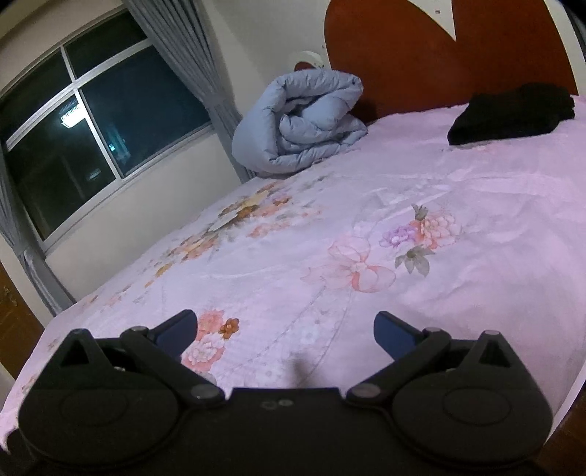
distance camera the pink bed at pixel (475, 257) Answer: 8.2 in
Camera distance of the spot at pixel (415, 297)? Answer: 8.4 in
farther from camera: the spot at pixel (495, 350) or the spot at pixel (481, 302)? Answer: The spot at pixel (481, 302)
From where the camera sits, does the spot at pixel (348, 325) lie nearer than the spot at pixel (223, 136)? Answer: Yes
